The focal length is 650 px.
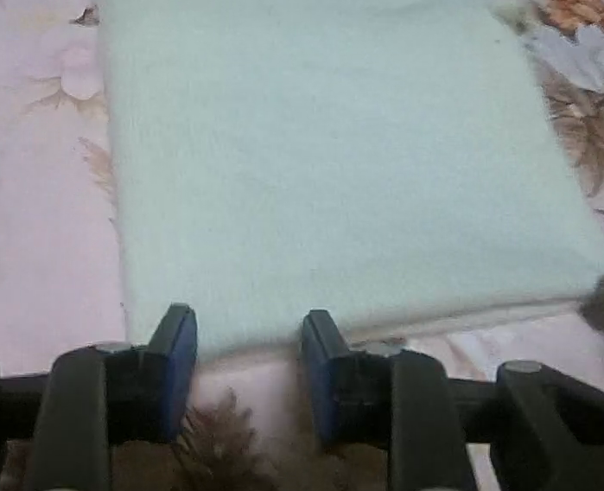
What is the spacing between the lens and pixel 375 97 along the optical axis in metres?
0.23

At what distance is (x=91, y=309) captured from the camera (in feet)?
0.61

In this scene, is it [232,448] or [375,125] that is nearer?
[232,448]

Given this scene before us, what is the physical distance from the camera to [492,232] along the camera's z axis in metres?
0.22

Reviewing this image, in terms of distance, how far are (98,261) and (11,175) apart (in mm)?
47

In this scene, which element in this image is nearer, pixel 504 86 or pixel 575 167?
pixel 504 86

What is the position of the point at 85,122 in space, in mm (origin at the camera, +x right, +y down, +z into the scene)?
(-82, -46, 230)

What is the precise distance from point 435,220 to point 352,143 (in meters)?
0.04

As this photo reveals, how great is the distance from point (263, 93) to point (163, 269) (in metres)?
0.08

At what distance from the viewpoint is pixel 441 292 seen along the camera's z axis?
19.5 centimetres

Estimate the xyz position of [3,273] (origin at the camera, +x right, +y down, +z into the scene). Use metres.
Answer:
(-0.092, 0.011, 0.184)

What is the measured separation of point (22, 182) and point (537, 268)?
0.18m

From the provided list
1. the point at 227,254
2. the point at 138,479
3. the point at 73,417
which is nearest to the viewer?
the point at 73,417

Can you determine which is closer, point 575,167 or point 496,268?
point 496,268

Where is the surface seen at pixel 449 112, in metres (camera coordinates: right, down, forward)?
(0.057, -0.050, 0.239)

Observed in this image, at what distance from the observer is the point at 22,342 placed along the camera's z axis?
0.17 m

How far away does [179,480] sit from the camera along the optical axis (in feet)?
0.54

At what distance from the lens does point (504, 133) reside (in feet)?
0.80

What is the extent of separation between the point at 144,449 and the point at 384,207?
107 mm

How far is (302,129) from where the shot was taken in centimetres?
21.8

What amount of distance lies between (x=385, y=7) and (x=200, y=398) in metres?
0.18

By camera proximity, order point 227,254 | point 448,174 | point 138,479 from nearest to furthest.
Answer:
point 138,479 < point 227,254 < point 448,174

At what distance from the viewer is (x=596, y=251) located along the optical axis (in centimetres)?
23.2
